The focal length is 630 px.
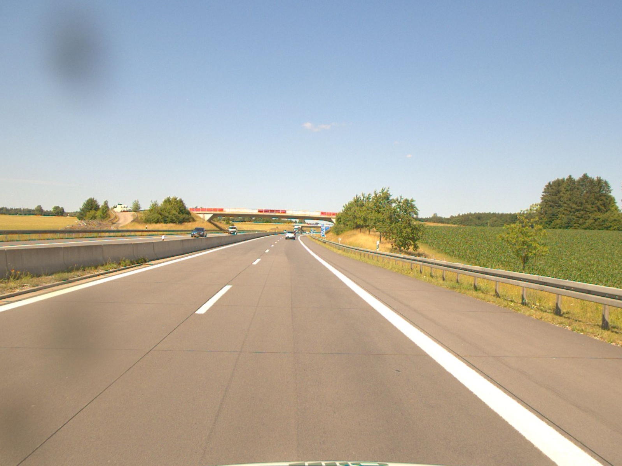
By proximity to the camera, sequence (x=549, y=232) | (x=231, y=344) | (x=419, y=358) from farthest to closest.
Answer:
(x=549, y=232), (x=231, y=344), (x=419, y=358)

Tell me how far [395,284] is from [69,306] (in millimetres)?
10630

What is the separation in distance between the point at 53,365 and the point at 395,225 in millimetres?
69860

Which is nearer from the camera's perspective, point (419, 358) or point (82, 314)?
point (419, 358)

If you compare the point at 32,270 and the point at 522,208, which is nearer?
the point at 32,270

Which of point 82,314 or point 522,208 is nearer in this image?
point 82,314

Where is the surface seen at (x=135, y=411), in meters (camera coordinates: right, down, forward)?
(-1.48, 1.44, 5.32)

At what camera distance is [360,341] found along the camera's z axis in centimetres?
890

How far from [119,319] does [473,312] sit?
6.84 metres

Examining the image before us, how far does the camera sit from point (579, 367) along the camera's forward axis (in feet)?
24.5

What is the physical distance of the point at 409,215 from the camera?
76.4 m

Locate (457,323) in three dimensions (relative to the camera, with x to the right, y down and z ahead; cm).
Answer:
(256, 151, 1101)

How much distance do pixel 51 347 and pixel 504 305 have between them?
10.2 meters

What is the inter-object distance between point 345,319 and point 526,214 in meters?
31.0

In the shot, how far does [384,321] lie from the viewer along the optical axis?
11.1 meters

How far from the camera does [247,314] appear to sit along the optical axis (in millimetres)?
11601

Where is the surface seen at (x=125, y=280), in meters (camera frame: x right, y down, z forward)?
(-5.39, 1.31, 18.24)

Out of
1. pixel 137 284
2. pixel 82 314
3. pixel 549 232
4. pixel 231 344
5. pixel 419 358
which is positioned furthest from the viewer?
pixel 549 232

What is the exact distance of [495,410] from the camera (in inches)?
234

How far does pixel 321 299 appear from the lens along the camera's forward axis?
14463 mm

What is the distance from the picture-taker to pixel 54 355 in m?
7.53

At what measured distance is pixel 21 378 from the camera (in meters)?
6.33

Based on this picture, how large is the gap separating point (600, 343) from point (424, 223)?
66815mm
